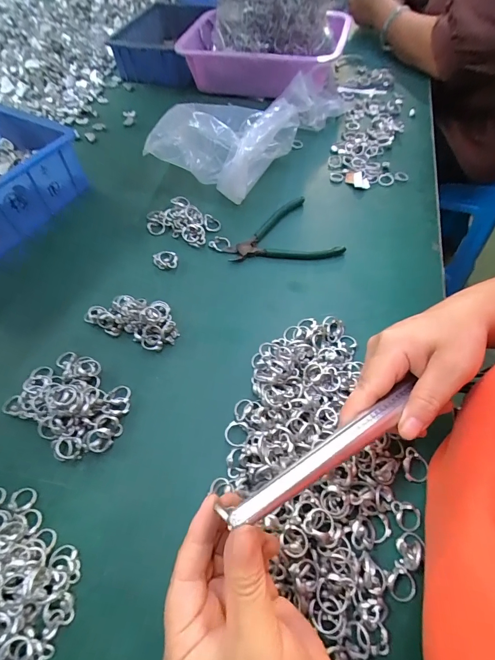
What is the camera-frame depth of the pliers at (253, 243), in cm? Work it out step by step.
Edge pixels: (220, 251), (345, 251)
Actual size across the line of sight ≈ 17.2 cm
Apparent size = 345 - 220 = 125 px
Focal length ≈ 340 px
Depth = focal length * actual size / apparent size = 340 * 17.2 / 125 = 46.8 cm
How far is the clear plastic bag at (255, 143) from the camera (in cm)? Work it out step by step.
Edge pixels: (202, 184), (330, 71)
Actual size across the line of sight ≈ 26.6 cm
Apparent size = sqrt((330 - 202)^2 + (184 - 71)^2) = 171 px
Depth = focal length * actual size / apparent size = 340 * 26.6 / 171 = 52.9 cm
